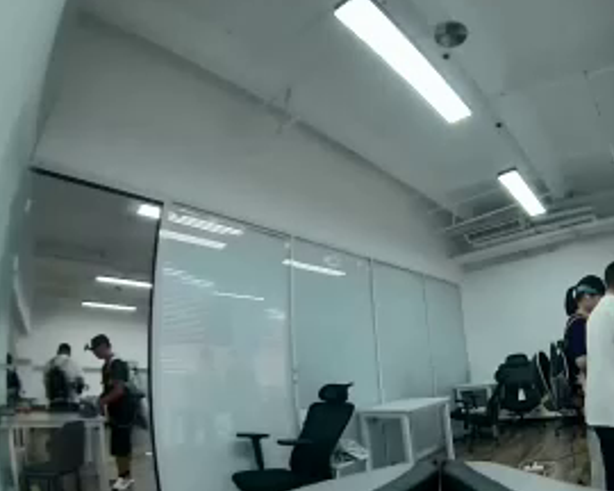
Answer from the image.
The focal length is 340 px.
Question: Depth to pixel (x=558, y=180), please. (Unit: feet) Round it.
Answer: 12ft.

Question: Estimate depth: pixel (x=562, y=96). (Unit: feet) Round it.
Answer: I'd say 8ft.

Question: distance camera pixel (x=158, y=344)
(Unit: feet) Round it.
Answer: About 8ft.

